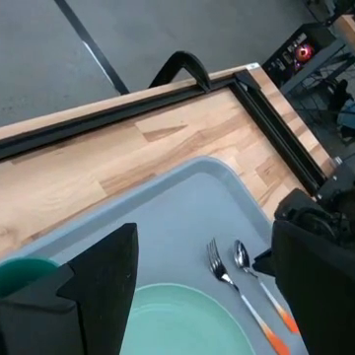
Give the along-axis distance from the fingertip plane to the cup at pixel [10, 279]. About 4.7 in along the axis.
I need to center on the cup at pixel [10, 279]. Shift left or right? Should be left.
